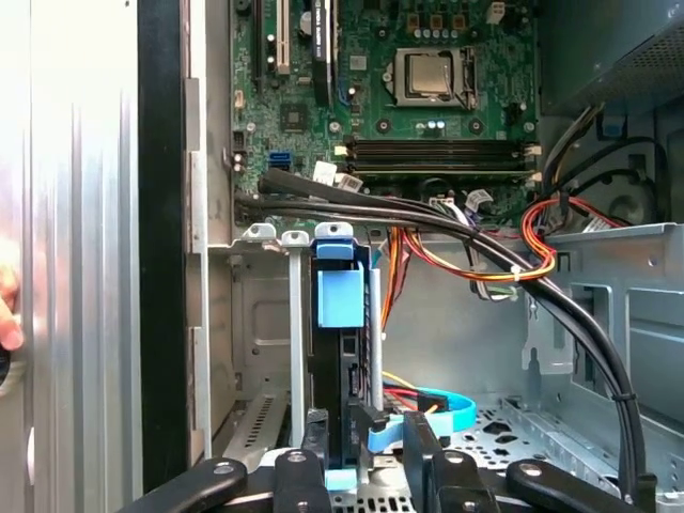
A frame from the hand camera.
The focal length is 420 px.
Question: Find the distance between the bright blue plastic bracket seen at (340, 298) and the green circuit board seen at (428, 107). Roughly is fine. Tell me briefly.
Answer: Estimated: 213 millimetres.

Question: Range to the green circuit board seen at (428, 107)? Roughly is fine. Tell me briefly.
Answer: The depth is 338 millimetres.

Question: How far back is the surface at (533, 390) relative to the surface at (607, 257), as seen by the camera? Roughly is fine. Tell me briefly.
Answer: Something like 92 millimetres.

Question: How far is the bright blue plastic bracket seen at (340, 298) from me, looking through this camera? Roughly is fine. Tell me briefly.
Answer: Maybe 194 millimetres.

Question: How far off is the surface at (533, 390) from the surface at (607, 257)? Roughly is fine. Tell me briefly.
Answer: My estimate is 144 millimetres.

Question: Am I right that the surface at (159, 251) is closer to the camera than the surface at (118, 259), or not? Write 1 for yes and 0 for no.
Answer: 1

